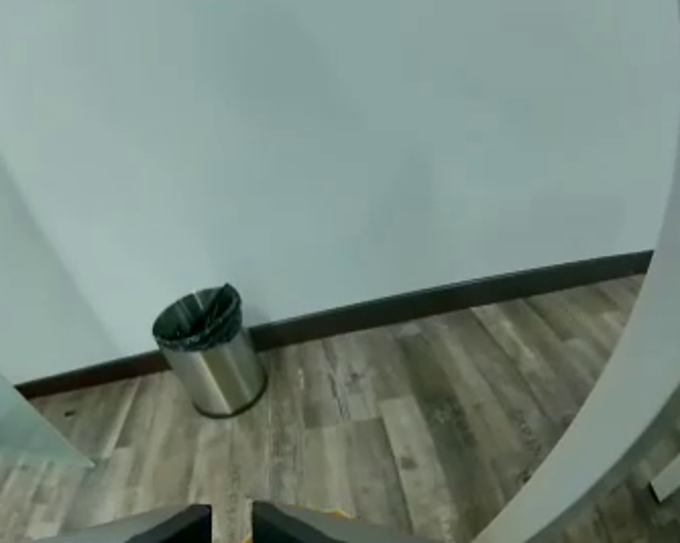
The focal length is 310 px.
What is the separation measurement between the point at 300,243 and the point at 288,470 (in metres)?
0.592

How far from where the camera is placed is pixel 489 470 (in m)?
0.582

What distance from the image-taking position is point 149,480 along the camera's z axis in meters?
0.550

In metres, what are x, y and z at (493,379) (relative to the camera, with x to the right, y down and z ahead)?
(0.421, 0.262, 0.799)

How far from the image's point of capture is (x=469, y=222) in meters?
0.944

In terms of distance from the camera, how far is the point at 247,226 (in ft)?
2.672

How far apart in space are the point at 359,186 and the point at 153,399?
35.51 inches

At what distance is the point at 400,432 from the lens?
68.1cm

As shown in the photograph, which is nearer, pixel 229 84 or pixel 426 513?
pixel 426 513

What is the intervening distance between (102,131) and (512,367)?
48.56 inches

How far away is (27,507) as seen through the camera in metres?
0.404

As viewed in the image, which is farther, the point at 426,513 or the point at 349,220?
the point at 349,220

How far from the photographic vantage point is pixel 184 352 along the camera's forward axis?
0.625 metres

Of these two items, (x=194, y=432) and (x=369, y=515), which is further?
(x=194, y=432)

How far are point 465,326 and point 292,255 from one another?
58.0cm

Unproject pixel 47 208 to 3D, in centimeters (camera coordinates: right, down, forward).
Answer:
(-79.8, -24.1, 63.6)

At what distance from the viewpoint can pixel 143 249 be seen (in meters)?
0.760
